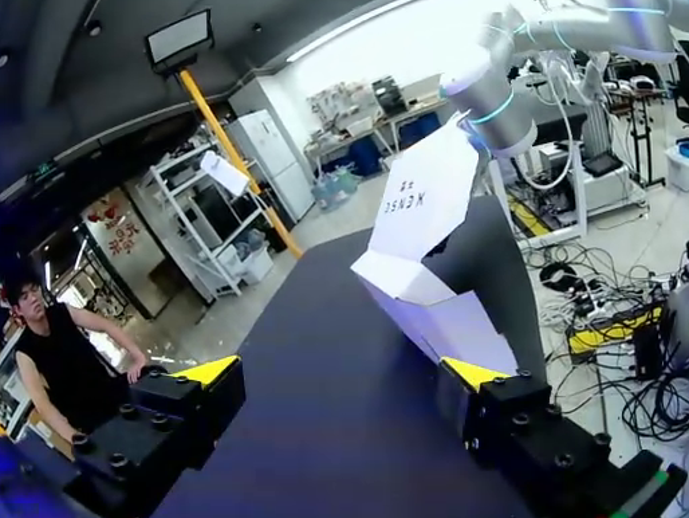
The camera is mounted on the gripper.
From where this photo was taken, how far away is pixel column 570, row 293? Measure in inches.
about 41.8 in
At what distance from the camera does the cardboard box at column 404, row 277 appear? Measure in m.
about 0.252 m
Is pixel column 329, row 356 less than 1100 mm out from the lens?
yes
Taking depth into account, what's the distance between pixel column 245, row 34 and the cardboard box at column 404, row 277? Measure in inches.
about 214.0 in
